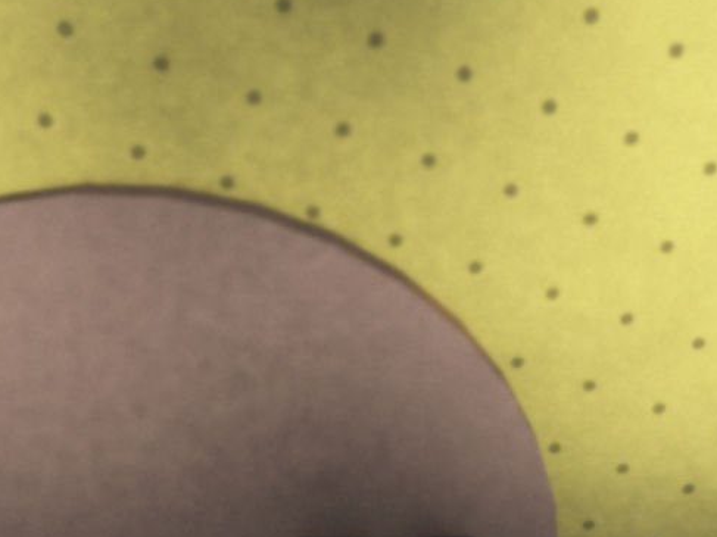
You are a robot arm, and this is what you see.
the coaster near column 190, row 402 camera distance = 0.080 m.
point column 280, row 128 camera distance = 0.072 m.
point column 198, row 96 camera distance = 0.070 m.
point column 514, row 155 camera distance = 0.073 m.
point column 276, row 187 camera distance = 0.074 m.
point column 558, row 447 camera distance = 0.088 m.
